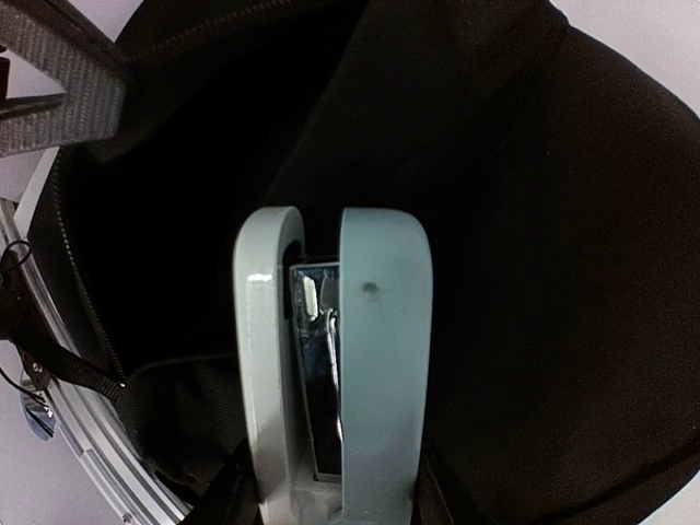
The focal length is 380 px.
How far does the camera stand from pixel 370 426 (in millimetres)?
67

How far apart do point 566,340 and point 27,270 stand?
21.61 inches

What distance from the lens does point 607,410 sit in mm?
137

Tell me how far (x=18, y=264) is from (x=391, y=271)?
20.63 inches

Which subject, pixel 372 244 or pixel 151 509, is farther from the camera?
pixel 151 509

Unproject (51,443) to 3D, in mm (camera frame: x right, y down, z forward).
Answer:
(-357, 222, 332)

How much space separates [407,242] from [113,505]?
429 mm

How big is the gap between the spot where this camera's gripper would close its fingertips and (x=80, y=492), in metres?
0.44

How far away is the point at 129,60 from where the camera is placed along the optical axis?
66 millimetres

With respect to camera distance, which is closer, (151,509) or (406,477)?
(406,477)

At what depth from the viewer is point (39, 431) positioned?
0.34m

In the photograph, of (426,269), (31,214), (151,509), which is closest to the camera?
(426,269)

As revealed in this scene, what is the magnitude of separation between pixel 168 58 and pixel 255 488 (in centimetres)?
9.4

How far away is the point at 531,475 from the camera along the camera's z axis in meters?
0.15

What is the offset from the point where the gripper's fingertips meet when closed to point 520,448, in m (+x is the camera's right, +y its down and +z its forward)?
(0.084, 0.038, 0.059)

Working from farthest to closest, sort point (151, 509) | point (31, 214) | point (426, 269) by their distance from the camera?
1. point (31, 214)
2. point (151, 509)
3. point (426, 269)

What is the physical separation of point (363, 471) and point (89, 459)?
403 millimetres

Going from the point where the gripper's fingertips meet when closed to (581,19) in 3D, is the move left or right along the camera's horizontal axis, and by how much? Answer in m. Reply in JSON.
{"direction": "right", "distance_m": 0.208}

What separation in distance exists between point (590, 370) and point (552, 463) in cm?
4.9

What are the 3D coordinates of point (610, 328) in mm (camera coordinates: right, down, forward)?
(123, 30, 141)

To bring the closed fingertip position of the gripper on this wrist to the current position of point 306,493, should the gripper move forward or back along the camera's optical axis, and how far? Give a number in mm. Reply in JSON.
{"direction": "back", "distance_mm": 20}

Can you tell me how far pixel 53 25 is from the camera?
50mm

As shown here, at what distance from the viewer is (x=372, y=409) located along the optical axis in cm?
6.7

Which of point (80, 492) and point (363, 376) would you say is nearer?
point (363, 376)

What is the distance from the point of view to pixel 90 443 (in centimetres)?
30.8

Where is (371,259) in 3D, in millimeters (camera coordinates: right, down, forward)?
(5, -1, 66)

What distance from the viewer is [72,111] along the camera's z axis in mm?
63
